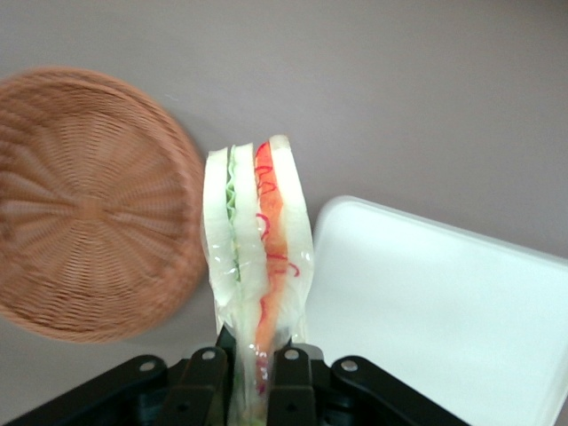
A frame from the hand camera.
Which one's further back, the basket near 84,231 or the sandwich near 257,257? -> basket
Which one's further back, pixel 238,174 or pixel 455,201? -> pixel 455,201
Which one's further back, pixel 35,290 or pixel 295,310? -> pixel 35,290
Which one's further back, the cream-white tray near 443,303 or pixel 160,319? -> cream-white tray near 443,303
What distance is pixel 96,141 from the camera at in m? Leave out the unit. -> 0.389
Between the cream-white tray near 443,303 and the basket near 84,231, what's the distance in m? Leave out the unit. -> 0.448
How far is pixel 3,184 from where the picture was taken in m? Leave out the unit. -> 0.394
